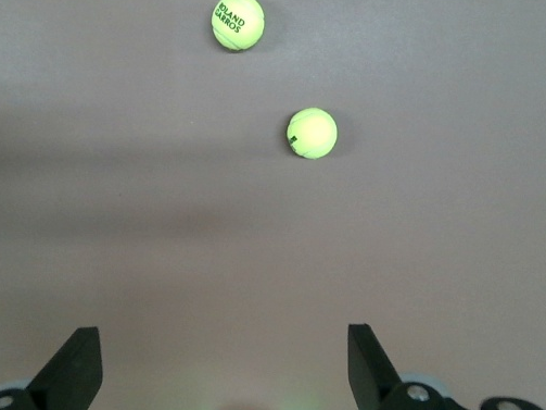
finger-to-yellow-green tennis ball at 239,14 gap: 43.9 cm
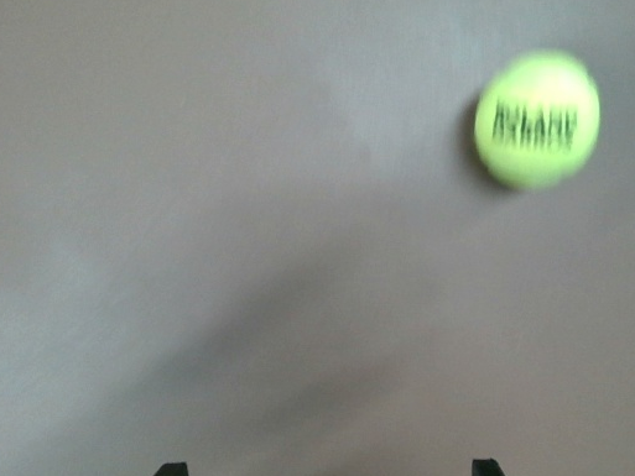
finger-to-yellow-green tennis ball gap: 20.3 cm
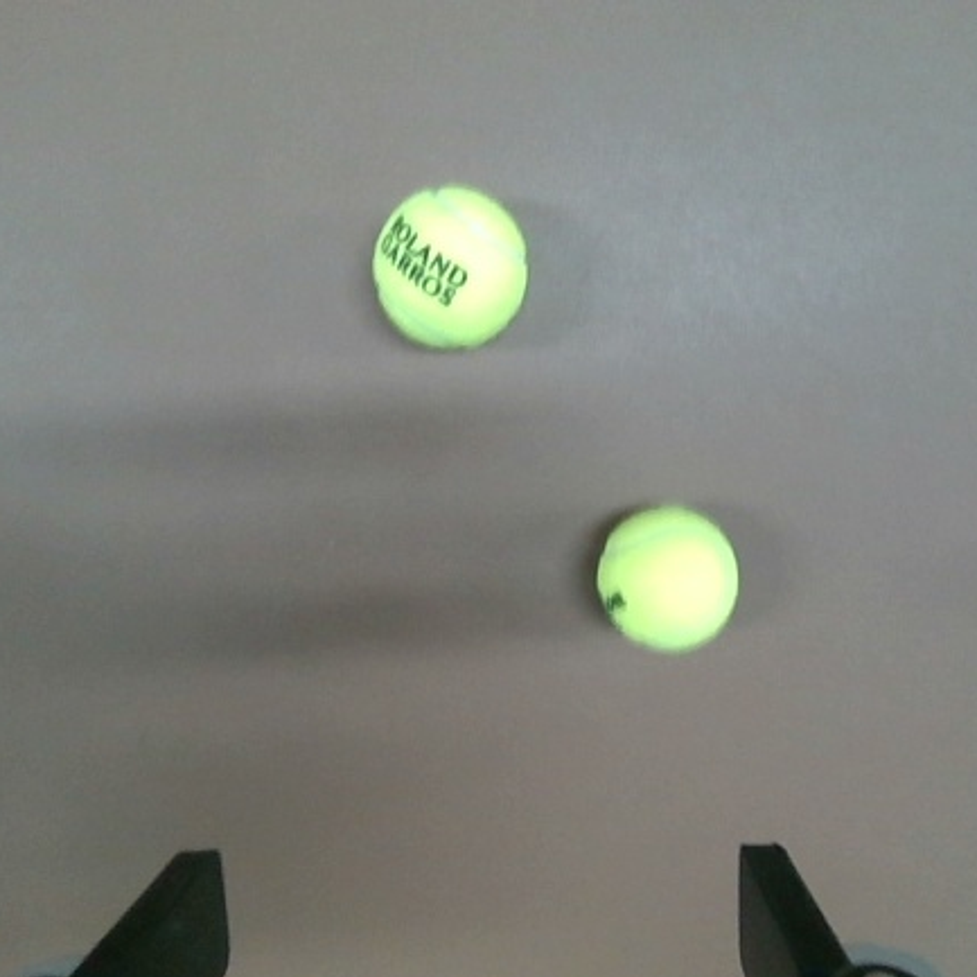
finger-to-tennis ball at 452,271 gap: 26.4 cm
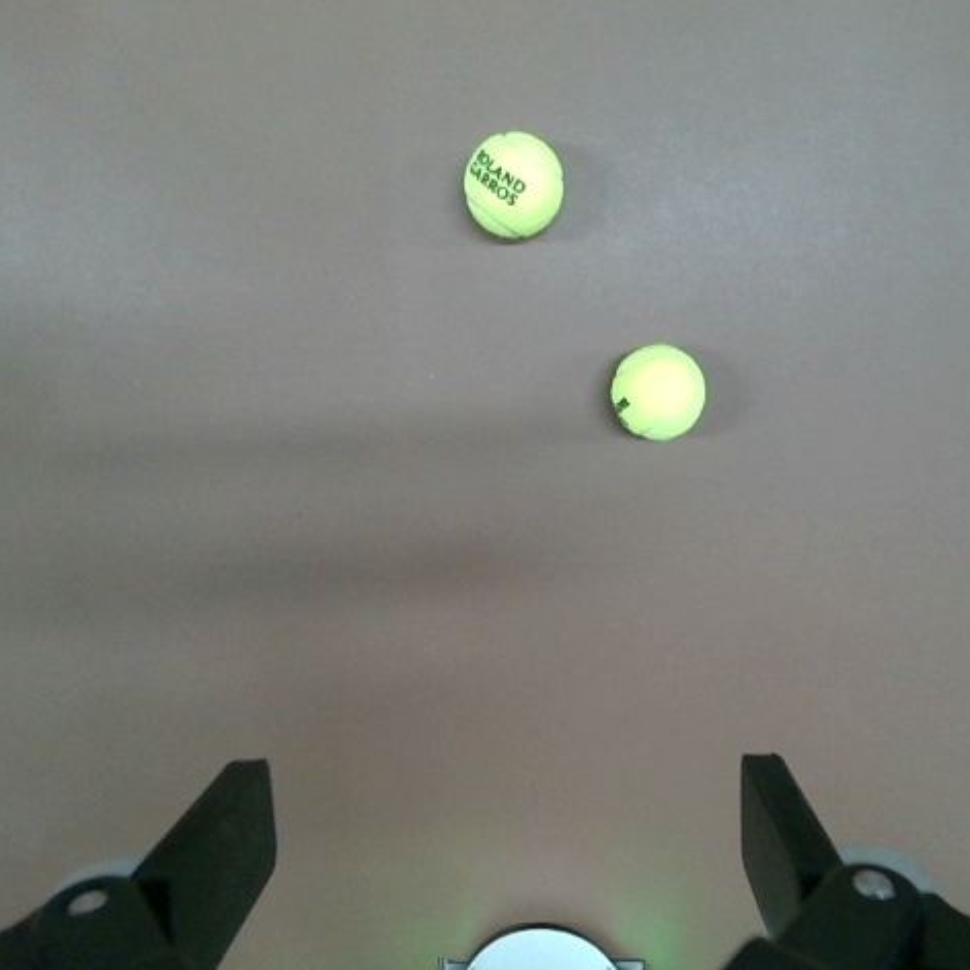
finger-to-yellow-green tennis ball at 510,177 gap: 43.9 cm
